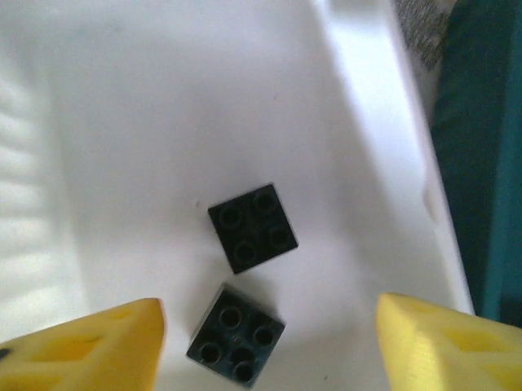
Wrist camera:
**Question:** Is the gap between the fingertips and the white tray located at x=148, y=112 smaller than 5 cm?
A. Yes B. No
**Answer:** B

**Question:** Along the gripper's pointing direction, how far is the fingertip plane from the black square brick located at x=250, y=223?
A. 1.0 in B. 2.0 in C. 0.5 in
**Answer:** B

